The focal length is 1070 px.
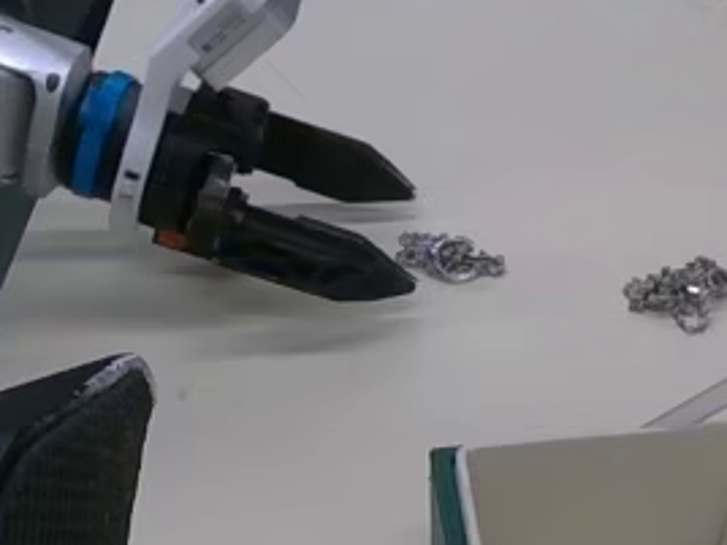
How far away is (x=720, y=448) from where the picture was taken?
10.75 inches

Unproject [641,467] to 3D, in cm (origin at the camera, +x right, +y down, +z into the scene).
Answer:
(7.4, 5.2, 27.5)

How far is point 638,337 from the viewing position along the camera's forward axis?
401 mm

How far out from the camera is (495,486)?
27.3 cm

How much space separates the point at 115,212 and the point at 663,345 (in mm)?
207

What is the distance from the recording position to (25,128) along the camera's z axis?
0.383 metres

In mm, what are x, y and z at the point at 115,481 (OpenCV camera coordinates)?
(-22, 18, 94)

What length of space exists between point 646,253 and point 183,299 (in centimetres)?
19.4

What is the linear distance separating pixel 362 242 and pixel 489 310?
0.201 feet

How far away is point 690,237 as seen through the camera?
45.4 centimetres

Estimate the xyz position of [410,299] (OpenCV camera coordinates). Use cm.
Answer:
(1.9, 1.1, 42.3)

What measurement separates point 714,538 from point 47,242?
30.3cm

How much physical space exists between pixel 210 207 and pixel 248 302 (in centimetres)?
5.9

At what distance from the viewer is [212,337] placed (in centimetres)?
40.9

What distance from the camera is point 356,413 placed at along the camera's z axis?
0.373m

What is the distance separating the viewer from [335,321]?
0.414 metres

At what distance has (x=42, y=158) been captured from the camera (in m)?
0.387
